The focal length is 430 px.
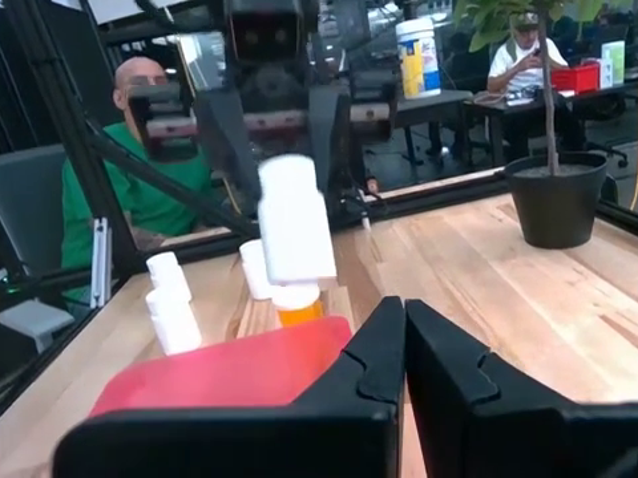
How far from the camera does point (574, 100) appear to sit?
2556mm

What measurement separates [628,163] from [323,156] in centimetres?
401.2

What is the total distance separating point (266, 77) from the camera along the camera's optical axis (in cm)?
30.6

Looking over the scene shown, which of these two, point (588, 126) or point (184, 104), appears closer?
point (184, 104)

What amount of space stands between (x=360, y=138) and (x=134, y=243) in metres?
0.60

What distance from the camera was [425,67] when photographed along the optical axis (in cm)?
132.7

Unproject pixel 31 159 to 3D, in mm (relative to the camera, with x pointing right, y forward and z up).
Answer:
(-997, 1615, 276)

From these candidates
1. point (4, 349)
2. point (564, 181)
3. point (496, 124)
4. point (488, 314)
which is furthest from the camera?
point (496, 124)

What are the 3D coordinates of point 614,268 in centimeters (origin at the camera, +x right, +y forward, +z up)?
(32.6, 43.7, -3.3)

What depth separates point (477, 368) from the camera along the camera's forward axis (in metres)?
0.06

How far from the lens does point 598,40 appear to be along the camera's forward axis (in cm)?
268.5

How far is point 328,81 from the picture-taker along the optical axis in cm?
30.4

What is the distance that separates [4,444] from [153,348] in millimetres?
153

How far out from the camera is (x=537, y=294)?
432mm

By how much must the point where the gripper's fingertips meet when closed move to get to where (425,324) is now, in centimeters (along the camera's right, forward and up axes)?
(-0.2, -2.3, 0.2)

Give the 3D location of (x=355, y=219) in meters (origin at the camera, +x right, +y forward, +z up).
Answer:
(0.068, 0.775, 0.035)

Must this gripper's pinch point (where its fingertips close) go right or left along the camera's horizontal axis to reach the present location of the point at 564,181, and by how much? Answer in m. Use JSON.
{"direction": "right", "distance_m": 0.261}

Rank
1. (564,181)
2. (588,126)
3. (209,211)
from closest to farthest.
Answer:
(564,181) < (209,211) < (588,126)

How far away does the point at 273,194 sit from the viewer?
0.25 m

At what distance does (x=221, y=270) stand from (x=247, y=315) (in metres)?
0.20

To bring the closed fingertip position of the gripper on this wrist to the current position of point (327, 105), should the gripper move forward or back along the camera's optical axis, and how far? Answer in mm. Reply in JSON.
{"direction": "forward", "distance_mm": 183}

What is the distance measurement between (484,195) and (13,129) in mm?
2388

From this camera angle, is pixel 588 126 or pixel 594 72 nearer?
pixel 594 72

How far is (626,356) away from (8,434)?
1.832 ft

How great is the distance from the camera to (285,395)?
365 mm

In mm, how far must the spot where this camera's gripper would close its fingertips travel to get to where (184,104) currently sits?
248

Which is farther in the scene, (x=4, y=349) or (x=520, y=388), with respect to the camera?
(x=4, y=349)
